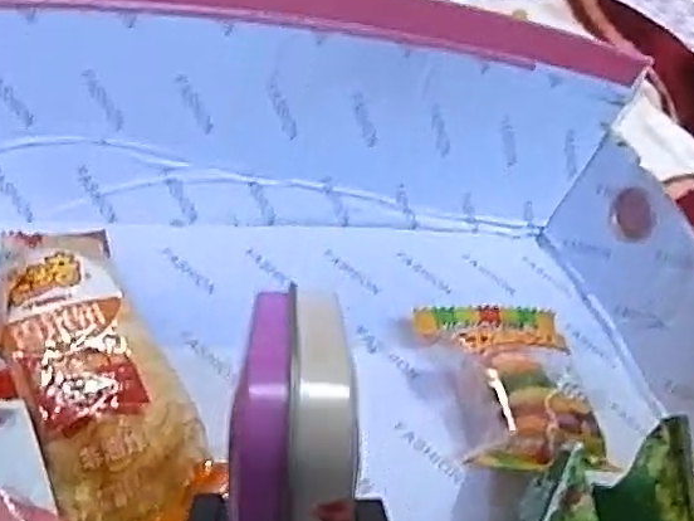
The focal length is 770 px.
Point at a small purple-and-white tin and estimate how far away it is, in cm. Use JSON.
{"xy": [296, 407], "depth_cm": 9.2}
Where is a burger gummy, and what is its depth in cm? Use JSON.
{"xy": [509, 393], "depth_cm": 19.9}
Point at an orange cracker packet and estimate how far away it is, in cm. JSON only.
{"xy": [94, 407], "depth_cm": 16.5}
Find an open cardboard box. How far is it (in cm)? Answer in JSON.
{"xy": [182, 117], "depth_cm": 22.0}
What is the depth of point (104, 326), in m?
0.180
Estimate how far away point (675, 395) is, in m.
0.229
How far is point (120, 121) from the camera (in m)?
0.216
